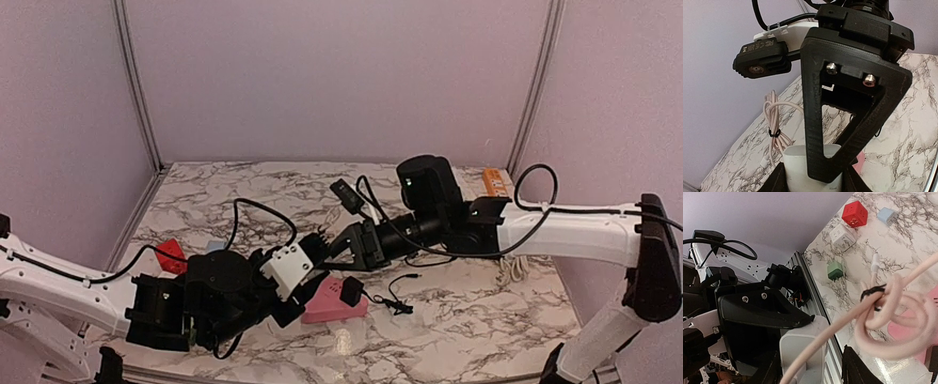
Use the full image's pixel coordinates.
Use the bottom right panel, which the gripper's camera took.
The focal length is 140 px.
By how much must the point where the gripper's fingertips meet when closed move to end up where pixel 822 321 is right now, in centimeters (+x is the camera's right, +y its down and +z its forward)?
(1.0, -2.7, 0.1)

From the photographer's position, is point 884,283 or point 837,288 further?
point 837,288

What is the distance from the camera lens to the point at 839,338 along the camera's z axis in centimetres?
32.9

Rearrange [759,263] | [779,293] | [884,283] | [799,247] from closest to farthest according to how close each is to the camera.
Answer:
[779,293] < [884,283] < [759,263] < [799,247]

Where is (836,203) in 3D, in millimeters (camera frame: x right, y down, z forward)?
(138, -390, 554)

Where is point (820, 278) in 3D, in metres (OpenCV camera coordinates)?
(0.046, -0.027, 0.466)

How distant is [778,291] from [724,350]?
9.9cm

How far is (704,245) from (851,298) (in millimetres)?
426

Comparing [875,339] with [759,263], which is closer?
[875,339]

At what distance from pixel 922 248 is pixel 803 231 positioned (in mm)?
521

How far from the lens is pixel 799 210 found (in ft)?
1.816

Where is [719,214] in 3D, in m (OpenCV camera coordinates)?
(-0.394, -0.322, 0.469)

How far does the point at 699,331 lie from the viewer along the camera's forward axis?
93 mm

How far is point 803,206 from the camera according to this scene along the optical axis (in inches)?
21.35

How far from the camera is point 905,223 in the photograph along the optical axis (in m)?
0.263

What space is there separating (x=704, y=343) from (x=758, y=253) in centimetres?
62.8

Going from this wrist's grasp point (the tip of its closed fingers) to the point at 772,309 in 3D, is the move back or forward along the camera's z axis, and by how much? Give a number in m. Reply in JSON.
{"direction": "forward", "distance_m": 0.043}

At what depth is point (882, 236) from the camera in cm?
31.5

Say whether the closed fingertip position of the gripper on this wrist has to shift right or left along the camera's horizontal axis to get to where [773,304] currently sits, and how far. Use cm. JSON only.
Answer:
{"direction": "left", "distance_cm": 3.6}

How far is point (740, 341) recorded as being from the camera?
0.124 meters

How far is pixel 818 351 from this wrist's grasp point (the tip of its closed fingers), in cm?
2.6

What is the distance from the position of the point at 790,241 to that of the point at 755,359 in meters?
0.610

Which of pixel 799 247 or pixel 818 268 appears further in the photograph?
pixel 799 247

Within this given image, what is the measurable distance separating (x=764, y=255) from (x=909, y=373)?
730mm

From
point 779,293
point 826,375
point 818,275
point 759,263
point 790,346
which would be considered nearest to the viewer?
point 790,346

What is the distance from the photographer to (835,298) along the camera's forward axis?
1.268 ft

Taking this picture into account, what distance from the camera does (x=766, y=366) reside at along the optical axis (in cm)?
6.9
